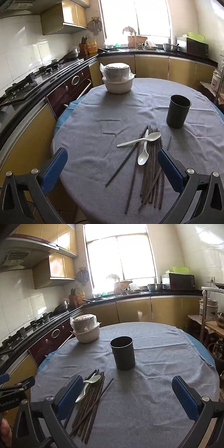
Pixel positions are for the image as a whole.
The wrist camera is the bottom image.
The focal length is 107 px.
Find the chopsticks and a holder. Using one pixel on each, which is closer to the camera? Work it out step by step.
Chopsticks: at (90, 403), depth ≈ 27.4 cm
Holder: at (123, 352), depth ≈ 34.4 cm
Compare the depths: 27.4 < 34.4
Answer: chopsticks
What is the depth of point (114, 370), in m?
0.390
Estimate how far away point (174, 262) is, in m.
1.332
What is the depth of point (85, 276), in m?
1.480
